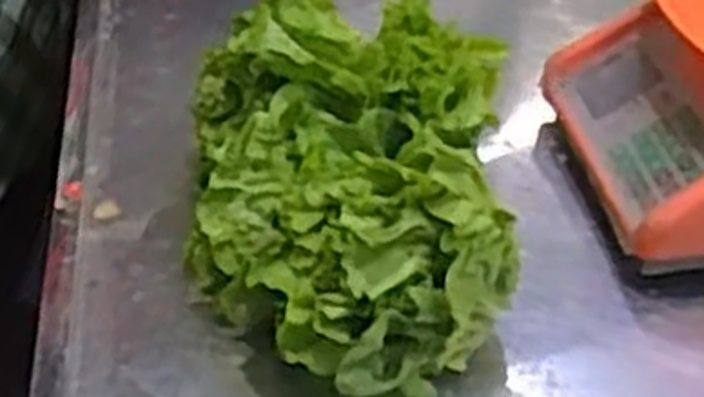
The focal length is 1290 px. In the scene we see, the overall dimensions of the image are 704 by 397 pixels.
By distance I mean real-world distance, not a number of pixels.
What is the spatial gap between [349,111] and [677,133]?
0.227 metres

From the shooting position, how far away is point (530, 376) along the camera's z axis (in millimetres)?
751

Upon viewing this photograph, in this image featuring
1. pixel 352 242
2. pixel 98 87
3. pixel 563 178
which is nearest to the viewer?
pixel 352 242

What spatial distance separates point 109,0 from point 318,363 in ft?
1.931

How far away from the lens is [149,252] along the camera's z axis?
2.637 feet

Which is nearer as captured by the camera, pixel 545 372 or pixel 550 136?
pixel 545 372

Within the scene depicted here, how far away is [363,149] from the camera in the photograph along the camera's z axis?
2.463 feet

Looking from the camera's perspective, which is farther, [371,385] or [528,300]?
[528,300]

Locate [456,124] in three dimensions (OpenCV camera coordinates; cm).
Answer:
(5.9, -4.3, 73.9)

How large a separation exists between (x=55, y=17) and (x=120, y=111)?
413 mm

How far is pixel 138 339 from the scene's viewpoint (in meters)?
0.742

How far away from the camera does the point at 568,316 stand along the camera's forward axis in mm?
790

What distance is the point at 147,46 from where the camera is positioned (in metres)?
1.108

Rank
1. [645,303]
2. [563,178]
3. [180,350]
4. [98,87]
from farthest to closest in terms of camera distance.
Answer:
[98,87]
[563,178]
[645,303]
[180,350]

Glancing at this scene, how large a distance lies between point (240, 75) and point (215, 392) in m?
0.217

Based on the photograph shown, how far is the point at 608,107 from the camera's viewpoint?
36.33 inches

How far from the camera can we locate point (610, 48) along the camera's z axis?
954 millimetres

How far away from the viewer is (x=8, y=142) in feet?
4.393

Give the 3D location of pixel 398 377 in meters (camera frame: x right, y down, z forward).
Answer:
(0.024, 0.092, 0.671)

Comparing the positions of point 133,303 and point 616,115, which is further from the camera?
point 616,115

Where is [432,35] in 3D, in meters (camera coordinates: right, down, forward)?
(0.049, -0.099, 0.781)

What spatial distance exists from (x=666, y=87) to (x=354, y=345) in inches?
13.73
